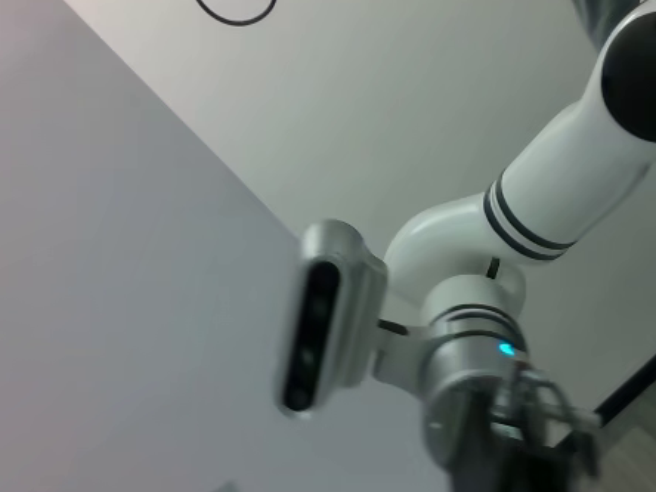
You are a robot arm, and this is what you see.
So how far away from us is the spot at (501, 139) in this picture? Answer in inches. 90.7 in
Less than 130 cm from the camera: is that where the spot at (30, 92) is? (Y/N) Y
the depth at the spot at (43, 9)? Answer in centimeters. 80.2 cm
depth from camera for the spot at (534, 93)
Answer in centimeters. 230.1 cm
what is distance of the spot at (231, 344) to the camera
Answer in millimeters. 788 mm
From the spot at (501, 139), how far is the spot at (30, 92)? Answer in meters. 1.668 m
